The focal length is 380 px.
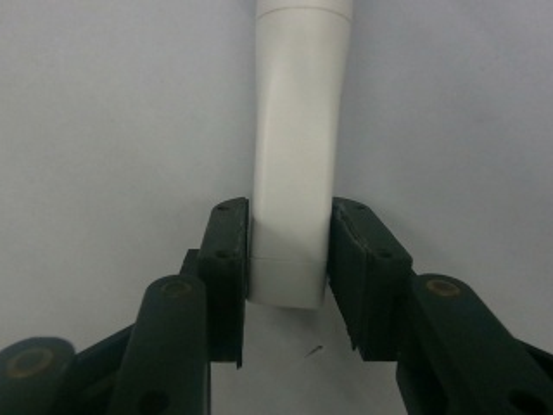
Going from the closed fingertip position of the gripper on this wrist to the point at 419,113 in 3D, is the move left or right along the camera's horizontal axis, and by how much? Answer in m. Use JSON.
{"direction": "right", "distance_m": 0.038}

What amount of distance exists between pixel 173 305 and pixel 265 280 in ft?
0.100

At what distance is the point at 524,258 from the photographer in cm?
11.1

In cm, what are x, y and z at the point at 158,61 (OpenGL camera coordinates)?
(-3.5, 4.4, -11.0)

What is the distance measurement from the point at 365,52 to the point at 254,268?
69 millimetres

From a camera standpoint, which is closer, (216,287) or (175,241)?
(216,287)

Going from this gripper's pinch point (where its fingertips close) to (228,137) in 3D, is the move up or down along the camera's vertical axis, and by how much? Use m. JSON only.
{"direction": "up", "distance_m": 0.029}

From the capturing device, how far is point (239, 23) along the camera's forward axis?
108mm

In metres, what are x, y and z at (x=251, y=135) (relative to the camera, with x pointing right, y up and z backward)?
(-0.008, 0.021, -0.111)

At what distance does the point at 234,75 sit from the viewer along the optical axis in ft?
0.359

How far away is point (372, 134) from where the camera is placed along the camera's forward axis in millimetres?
110

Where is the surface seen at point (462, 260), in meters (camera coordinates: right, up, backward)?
(0.053, -0.015, -0.111)

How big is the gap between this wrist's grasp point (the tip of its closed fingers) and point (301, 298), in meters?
0.027

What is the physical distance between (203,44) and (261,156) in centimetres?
4.9

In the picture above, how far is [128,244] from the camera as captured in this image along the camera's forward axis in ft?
0.375

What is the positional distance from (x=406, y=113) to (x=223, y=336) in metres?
0.079

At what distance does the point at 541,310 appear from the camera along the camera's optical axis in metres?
0.112

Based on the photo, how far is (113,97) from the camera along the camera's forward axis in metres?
0.111

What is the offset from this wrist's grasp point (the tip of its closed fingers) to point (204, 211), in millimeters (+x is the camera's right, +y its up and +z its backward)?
(-24, 7, 0)

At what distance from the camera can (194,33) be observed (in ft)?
0.358

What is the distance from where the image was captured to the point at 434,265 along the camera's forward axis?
112 millimetres

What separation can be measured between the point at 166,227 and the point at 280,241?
0.045 m

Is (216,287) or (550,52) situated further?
(550,52)

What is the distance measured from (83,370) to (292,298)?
0.155ft
